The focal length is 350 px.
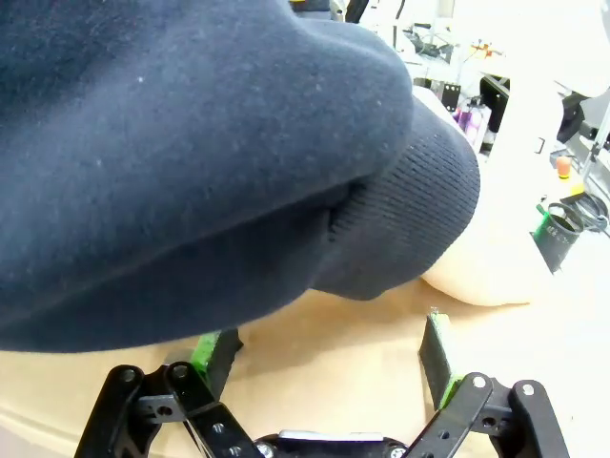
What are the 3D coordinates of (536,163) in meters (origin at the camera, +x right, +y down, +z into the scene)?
(0.436, -0.133, 0.541)

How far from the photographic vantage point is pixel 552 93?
470mm

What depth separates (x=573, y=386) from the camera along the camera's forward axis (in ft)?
0.740

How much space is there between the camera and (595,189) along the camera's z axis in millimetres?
701

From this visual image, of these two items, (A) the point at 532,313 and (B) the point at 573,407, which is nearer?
(B) the point at 573,407

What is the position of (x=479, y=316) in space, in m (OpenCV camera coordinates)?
(0.160, 0.075, 0.282)

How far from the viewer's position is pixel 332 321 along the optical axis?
279mm

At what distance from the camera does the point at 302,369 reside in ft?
0.805

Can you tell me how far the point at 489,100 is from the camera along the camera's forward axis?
193.1 centimetres

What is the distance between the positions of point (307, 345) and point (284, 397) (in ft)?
0.154

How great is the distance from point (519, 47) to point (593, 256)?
17.44 inches

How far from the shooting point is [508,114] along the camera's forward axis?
550mm

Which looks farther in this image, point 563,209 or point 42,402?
point 563,209

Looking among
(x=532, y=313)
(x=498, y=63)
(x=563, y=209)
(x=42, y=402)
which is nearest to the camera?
(x=42, y=402)

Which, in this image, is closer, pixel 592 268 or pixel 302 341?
pixel 302 341

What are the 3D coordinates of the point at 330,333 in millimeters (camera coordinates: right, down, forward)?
(20, 80, 270)

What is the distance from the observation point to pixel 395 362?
25.1 centimetres

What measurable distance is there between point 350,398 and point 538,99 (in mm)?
576

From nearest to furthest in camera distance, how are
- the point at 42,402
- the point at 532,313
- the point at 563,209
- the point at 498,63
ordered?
the point at 42,402, the point at 532,313, the point at 563,209, the point at 498,63

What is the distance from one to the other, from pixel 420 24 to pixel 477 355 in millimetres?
2560

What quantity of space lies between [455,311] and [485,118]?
2.016m

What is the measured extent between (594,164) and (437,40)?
4.840 ft

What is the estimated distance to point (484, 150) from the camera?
2.060 meters
